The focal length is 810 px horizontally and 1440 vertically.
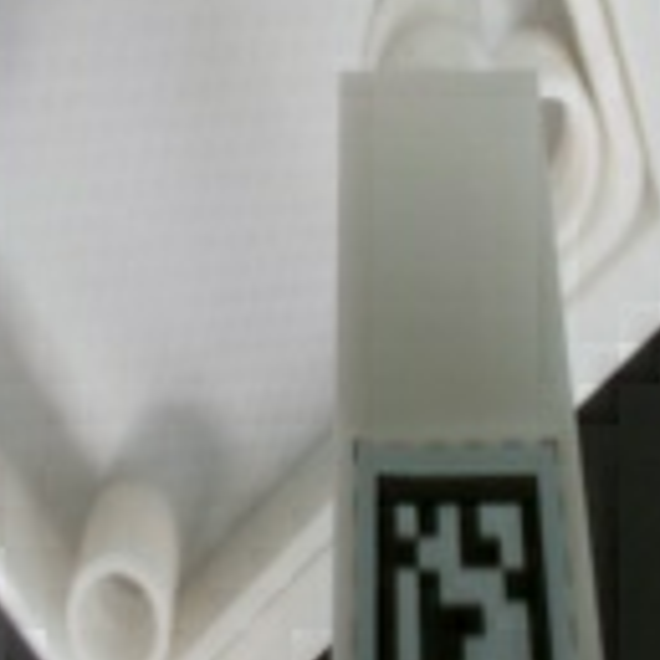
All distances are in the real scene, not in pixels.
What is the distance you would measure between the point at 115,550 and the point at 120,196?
65 mm

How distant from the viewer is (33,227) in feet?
0.887

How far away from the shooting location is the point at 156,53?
10.03 inches

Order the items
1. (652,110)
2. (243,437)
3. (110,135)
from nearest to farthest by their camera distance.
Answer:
(652,110) < (110,135) < (243,437)

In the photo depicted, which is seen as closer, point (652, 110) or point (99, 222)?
point (652, 110)

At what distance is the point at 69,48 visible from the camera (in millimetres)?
255

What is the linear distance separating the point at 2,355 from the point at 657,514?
9.45 inches

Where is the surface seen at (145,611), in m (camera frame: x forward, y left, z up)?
(0.294, 0.065, -0.056)

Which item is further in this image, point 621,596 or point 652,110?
point 621,596

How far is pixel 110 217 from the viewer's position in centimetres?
26.9

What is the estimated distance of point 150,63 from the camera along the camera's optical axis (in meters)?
0.256

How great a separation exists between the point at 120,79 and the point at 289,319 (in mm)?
67

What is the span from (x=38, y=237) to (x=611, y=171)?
0.590ft

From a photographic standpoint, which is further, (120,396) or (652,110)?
(120,396)

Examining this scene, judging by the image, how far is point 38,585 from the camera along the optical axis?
286mm

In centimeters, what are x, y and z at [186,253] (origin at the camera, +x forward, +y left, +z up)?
(27.2, 4.6, 1.4)

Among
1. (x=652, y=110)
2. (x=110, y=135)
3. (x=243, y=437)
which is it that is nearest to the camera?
(x=652, y=110)

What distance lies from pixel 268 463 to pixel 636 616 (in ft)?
0.512

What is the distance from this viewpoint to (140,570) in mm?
277

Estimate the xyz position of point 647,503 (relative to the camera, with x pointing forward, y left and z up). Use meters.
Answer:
(0.305, -0.124, -0.038)

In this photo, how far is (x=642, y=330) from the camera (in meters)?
0.250

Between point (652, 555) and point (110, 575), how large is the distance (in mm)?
207

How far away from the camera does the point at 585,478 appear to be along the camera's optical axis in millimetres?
301
